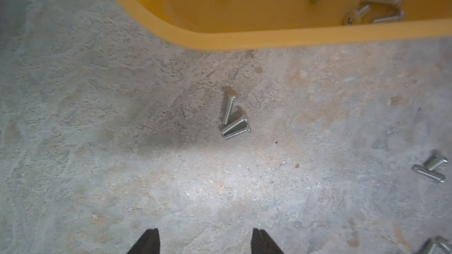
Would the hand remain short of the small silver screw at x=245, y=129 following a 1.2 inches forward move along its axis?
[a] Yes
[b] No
a
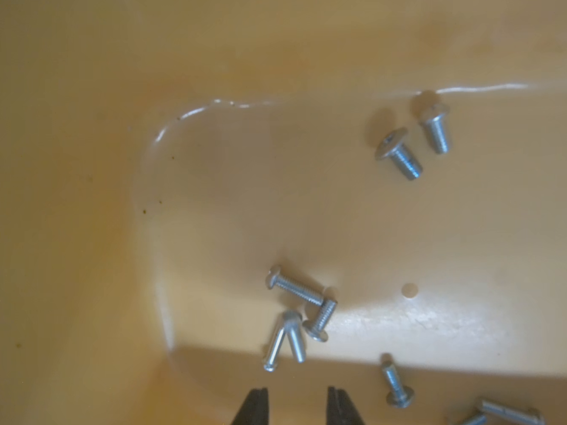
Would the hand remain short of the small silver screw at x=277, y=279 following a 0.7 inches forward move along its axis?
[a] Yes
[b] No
a
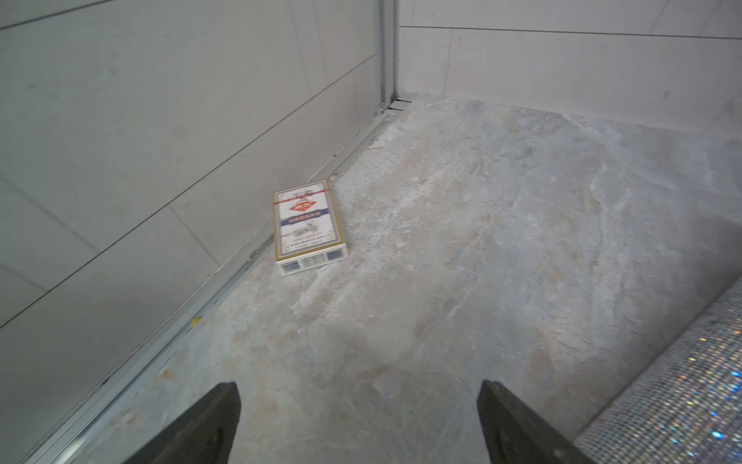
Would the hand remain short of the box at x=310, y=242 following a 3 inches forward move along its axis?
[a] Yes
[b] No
a
